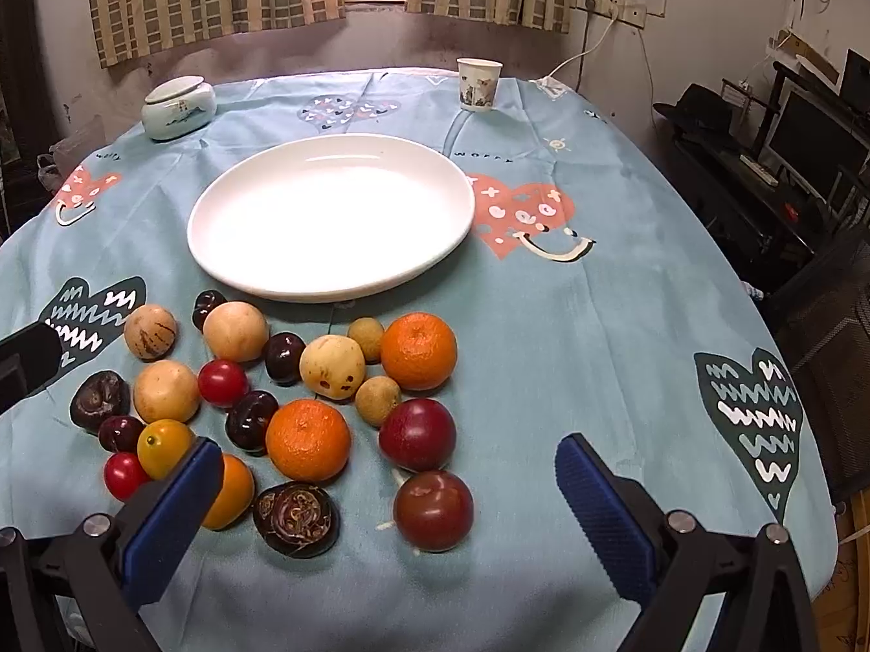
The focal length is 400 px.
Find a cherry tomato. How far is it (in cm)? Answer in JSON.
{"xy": [122, 473], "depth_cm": 17.8}
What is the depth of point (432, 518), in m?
0.166
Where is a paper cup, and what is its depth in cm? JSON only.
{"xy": [478, 76], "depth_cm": 51.7}
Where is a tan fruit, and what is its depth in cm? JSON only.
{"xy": [333, 359], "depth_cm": 22.4}
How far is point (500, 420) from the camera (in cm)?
23.1
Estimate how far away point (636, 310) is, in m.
0.283
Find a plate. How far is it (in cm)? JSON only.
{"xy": [337, 217], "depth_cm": 35.9}
